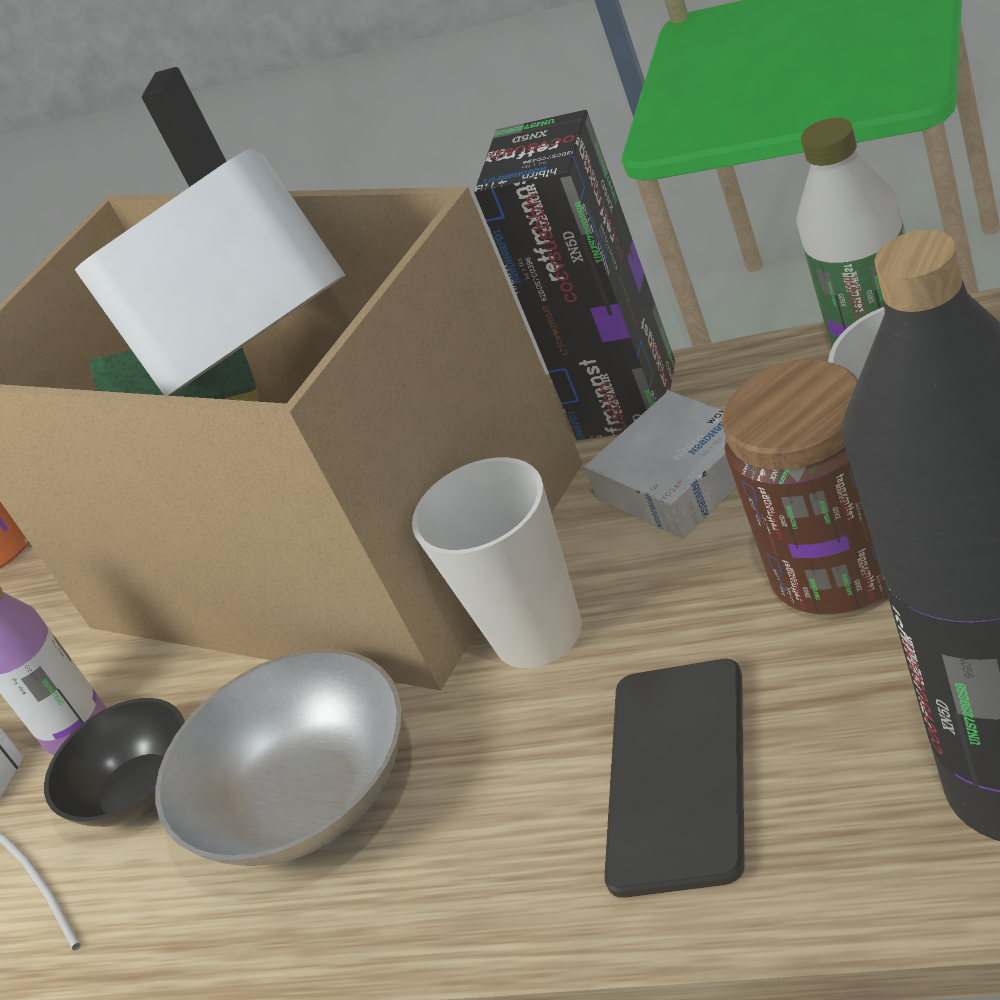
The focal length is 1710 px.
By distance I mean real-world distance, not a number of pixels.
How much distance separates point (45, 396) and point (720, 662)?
0.415m

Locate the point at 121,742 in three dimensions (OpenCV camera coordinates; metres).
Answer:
(-0.235, 0.151, 1.061)

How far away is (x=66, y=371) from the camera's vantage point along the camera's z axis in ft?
3.727

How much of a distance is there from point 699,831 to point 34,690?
436mm

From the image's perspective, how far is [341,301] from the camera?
3.659 feet

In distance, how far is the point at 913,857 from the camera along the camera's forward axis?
81.7 centimetres

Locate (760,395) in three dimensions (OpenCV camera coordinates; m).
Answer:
(0.139, -0.056, 0.912)

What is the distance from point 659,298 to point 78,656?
1.827m

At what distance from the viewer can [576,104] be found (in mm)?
3462

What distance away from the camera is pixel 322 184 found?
11.772ft

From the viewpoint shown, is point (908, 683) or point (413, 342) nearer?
point (908, 683)

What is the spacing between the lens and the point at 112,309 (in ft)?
3.177

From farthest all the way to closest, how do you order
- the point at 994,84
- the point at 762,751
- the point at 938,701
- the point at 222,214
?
the point at 994,84
the point at 222,214
the point at 762,751
the point at 938,701

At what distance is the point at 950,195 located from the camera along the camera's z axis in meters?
2.198

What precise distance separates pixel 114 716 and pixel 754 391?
44.6 centimetres

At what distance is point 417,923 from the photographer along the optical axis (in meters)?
0.890

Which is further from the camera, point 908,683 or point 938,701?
point 908,683
